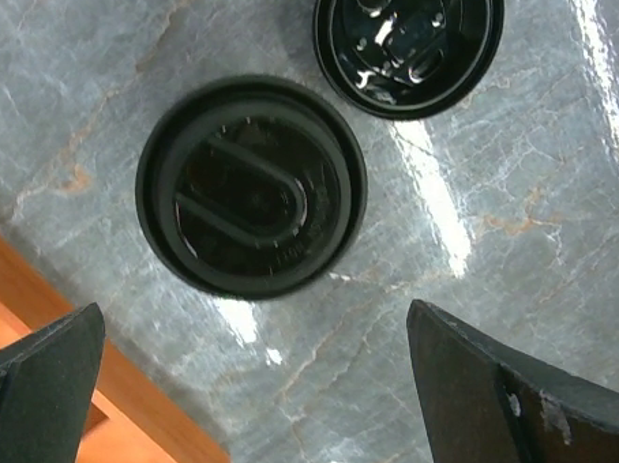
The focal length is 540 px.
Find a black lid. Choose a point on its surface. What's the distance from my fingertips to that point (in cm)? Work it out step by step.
Where the fingertips would meet: pixel (254, 315), depth ≈ 14.9 cm
Black lid: pixel (408, 21), depth ≈ 26.2 cm
Ahead = object depth - fingertip depth = 26.2 - 14.9 = 11.3 cm
Right of the fingertips ≈ 7.5 cm
Down from the fingertips ≈ -13.1 cm
Straight-line distance = sqrt(ahead^2 + right^2 + down^2) = sqrt(11.3^2 + 7.5^2 + (-13.1)^2) = 18.9 cm
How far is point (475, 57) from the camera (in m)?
0.259
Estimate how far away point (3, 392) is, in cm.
9.2
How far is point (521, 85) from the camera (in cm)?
29.1
